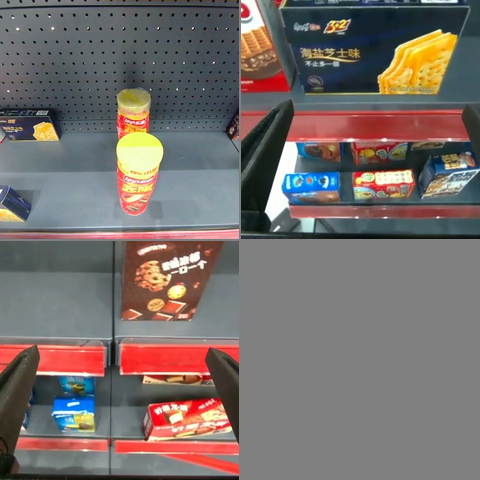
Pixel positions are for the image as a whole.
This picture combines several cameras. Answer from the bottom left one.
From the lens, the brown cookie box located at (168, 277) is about 22 cm away.
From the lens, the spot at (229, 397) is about 10 cm away.
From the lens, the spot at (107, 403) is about 62 cm away.
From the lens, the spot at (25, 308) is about 28 cm away.
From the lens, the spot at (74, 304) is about 28 cm away.
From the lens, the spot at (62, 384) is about 59 cm away.
